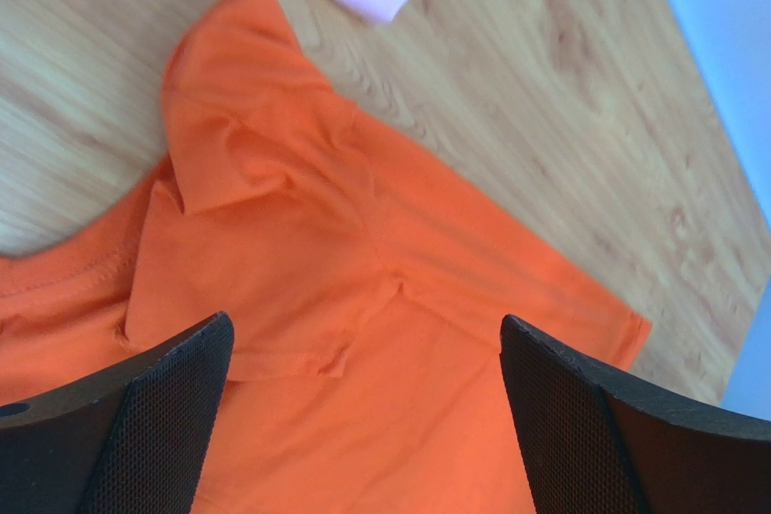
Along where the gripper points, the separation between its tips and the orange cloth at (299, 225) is 13 centimetres.
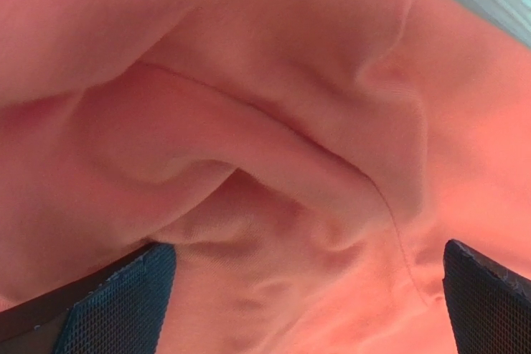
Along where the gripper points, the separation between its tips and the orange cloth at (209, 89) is 2 centimetres.
